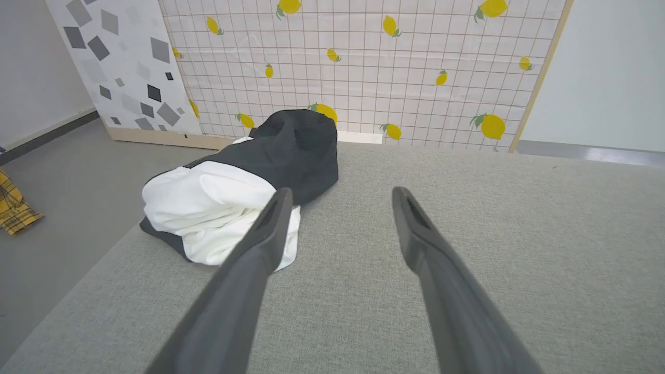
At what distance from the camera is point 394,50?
2.528ft

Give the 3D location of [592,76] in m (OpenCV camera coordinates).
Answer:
(0.891, -0.346, 0.828)

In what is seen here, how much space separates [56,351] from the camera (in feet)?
0.640

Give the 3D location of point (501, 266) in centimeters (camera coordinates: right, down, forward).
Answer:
(16.4, 8.6, 24.4)

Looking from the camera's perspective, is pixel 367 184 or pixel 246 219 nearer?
pixel 246 219

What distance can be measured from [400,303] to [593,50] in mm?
1107

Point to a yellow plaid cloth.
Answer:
(13,208)

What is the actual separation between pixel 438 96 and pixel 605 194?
571 millimetres

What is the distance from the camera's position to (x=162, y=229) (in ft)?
0.852

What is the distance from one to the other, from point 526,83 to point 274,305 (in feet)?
2.974

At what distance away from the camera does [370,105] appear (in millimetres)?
885

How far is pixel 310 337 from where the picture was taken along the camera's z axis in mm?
200

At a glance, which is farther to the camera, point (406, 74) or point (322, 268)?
point (406, 74)

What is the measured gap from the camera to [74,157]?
3.781 ft

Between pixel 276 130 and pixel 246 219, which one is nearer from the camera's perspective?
pixel 246 219

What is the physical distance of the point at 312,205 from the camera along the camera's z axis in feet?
1.047

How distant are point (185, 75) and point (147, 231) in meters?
0.867

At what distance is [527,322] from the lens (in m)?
0.204
